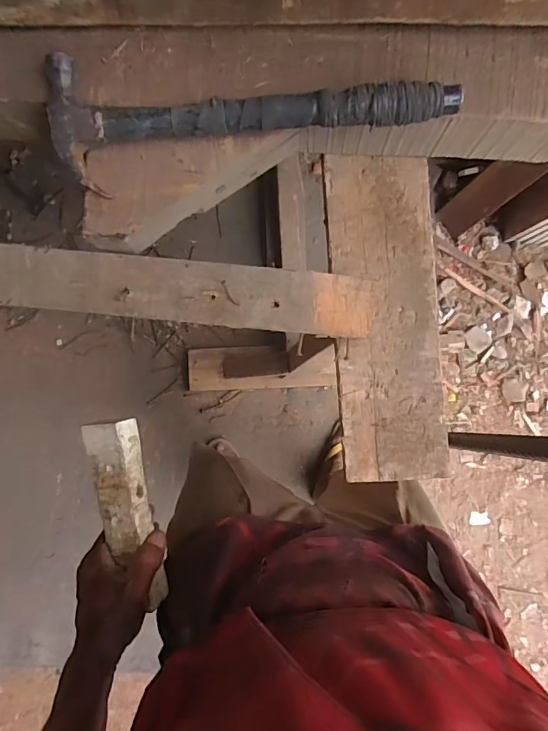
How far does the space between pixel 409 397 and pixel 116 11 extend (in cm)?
42.0

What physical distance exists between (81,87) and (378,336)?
0.346 m

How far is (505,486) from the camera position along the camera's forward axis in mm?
1284

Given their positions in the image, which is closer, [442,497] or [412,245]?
[412,245]

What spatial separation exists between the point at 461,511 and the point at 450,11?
1205 millimetres

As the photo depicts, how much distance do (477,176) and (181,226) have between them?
750mm

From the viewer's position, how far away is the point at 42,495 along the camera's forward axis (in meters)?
1.237

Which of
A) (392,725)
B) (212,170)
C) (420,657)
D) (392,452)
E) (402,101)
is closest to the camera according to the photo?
(392,725)

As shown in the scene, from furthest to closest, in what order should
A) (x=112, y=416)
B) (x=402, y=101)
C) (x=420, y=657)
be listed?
1. (x=112, y=416)
2. (x=402, y=101)
3. (x=420, y=657)

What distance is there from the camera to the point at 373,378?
46.7 cm

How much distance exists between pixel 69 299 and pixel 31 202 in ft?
3.270

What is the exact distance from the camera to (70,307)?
43.8 centimetres

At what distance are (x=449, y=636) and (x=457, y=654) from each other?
16mm

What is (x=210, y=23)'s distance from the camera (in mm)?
377

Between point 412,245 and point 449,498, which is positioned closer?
point 412,245

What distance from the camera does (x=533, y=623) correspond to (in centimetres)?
126.4

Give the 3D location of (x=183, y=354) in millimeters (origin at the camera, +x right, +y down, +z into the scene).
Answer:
(-240, -30, 1241)

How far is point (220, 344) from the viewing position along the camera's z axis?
1.211 meters

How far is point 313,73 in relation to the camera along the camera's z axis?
398mm

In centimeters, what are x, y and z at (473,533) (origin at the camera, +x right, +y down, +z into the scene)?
(54.7, 46.1, 127.8)

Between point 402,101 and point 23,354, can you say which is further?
point 23,354

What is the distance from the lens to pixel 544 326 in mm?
1269

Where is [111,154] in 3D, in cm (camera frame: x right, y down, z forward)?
(-14.5, -18.8, 41.6)
